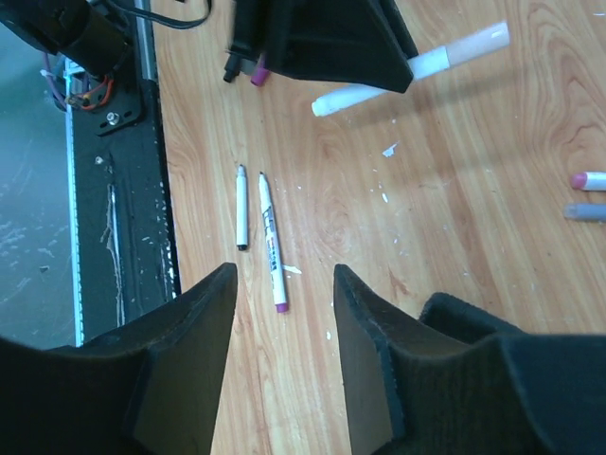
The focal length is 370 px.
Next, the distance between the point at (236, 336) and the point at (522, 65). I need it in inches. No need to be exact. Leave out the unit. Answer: 13
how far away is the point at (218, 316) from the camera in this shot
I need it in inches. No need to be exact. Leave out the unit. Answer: 5
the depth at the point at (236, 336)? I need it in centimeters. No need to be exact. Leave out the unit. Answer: 33
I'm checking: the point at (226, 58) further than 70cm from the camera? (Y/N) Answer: N
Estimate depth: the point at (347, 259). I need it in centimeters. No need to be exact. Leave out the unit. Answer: 32
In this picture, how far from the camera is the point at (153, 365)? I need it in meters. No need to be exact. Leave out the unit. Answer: 0.07
